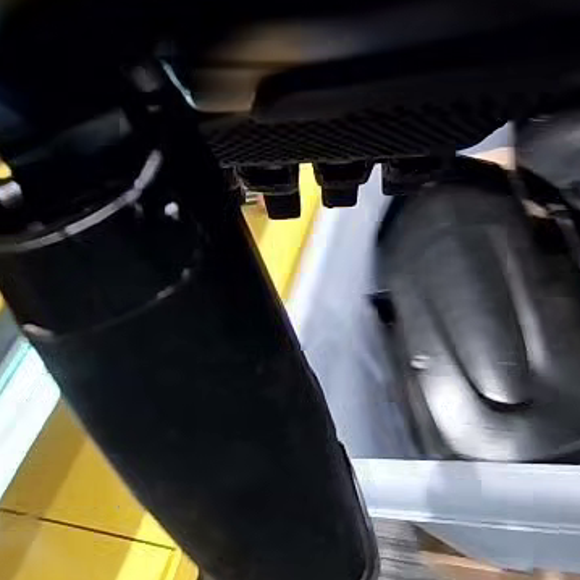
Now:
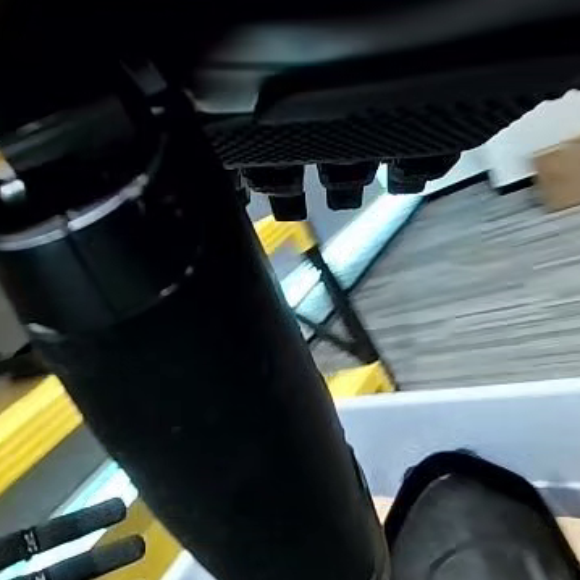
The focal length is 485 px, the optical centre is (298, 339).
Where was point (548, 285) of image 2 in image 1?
hidden
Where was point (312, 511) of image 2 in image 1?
on the gripper
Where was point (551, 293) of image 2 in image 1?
hidden
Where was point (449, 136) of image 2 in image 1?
on the gripper
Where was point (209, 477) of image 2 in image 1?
on the gripper
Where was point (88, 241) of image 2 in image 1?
on the gripper
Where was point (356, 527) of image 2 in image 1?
on the gripper
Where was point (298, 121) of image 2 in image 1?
on the gripper
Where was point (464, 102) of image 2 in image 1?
on the gripper
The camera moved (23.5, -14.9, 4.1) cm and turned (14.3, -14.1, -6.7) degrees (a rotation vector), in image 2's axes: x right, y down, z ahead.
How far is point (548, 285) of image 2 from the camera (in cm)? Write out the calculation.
Same point in image 1: hidden, so can't triangulate
Depth by eye ≈ 134.4 cm
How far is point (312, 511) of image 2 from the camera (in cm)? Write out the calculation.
Same point in image 1: it moves with the camera, so can't triangulate
Depth by eye ≈ 8.4 cm
